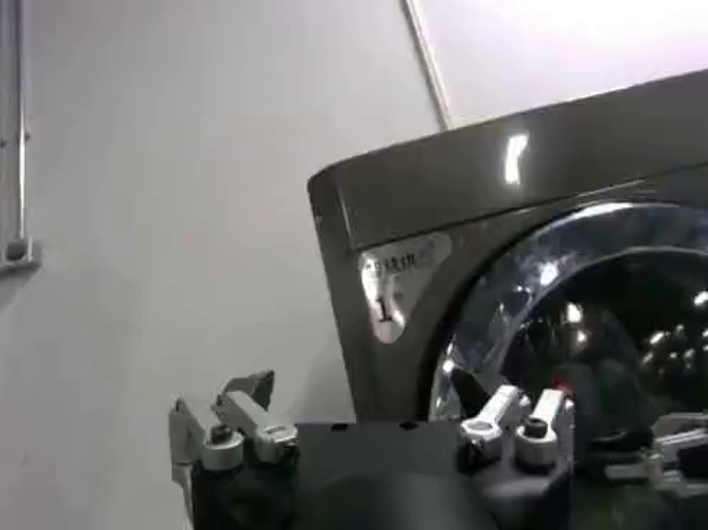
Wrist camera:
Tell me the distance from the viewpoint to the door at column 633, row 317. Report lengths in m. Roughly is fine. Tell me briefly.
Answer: 0.6 metres from the camera.
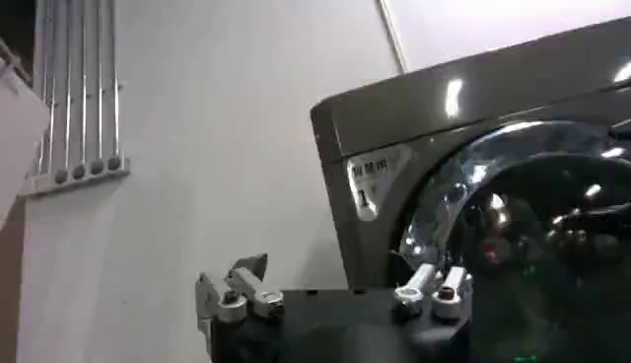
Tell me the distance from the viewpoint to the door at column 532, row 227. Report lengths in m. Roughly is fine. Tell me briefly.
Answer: 0.5 metres from the camera.
